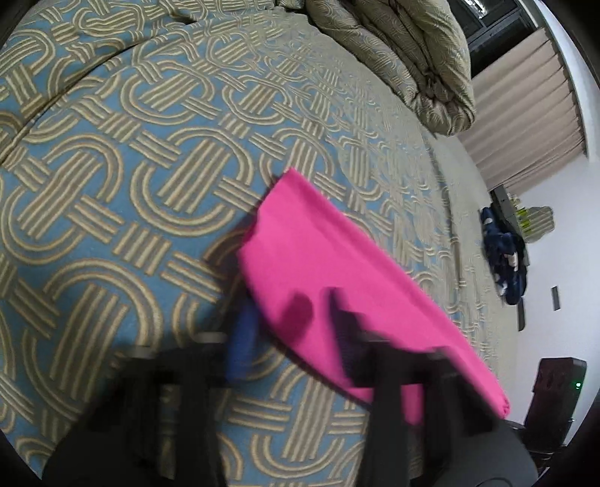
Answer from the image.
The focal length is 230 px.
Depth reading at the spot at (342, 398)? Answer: Around 12.3 cm.
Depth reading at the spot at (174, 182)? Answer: Around 11.9 cm.
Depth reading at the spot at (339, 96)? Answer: Around 28.0 cm.
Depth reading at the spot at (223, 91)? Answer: Around 16.6 cm.
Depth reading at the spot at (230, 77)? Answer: Around 17.7 cm.
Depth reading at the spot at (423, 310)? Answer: Around 19.5 cm.
